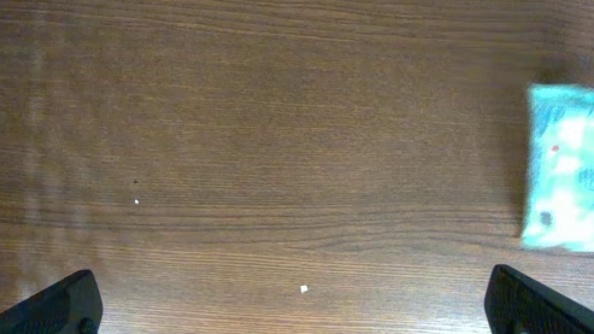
Input: What direction, left or right, puts the gripper in line with the snack bag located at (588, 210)?
Output: Right!
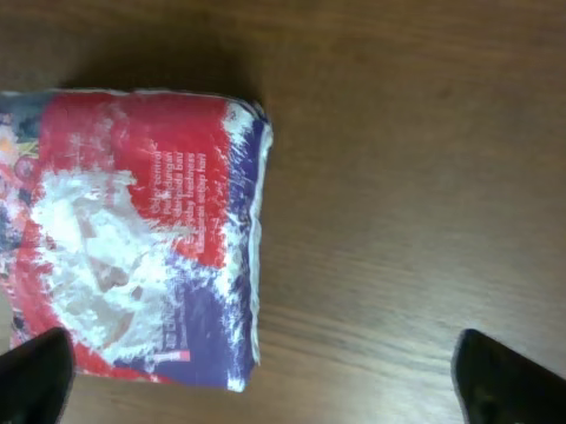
Input: What direction, left or right, puts the gripper in line with the snack bag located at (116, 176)?
Output: Left!
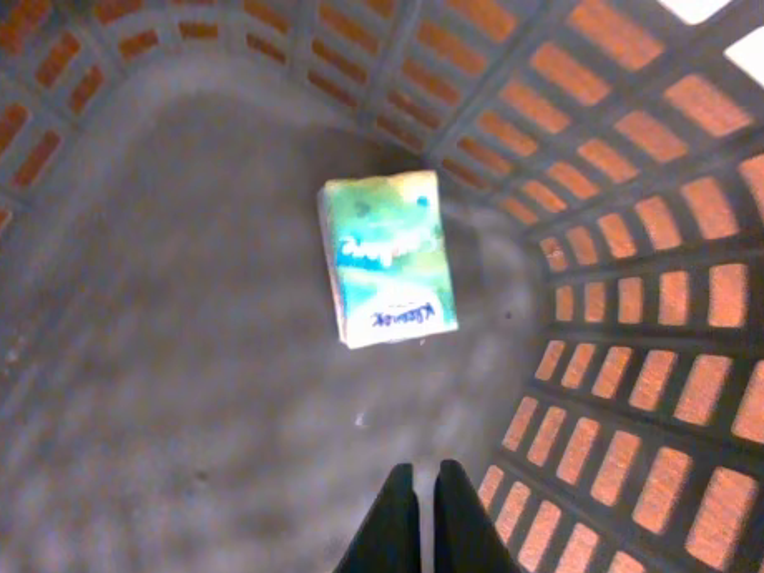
Input: What direction, left or right, puts the gripper in line with the green packet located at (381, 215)?
Output: Left!
